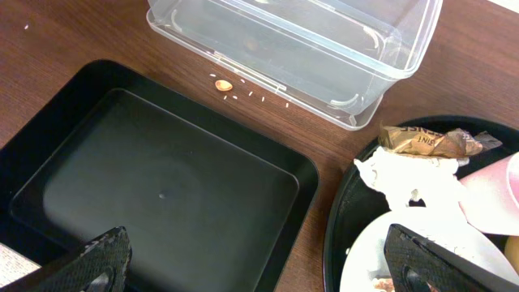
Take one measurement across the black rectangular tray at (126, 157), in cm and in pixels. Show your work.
Physical size ≈ 27.1 cm
Edge pixels: (18, 134), (283, 265)
Size in the image = √((283 - 18)² + (265 - 134)²) = 296 px
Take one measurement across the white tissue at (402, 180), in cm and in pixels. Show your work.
Physical size ≈ 10.7 cm
Edge pixels: (360, 174), (466, 191)
Size in the image = √((466 - 360)² + (191 - 174)²) = 107 px
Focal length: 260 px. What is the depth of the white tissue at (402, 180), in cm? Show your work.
Distance from the camera = focal length × physical size / size in the image = 260 × 10.7 / 107 = 26.0 cm
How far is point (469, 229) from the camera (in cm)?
26.6
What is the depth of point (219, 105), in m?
0.318
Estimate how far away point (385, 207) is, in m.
0.286
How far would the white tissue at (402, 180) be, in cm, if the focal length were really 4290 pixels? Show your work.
Distance from the camera = focal length × physical size / size in the image = 4290 × 10.7 / 107 = 429.0 cm
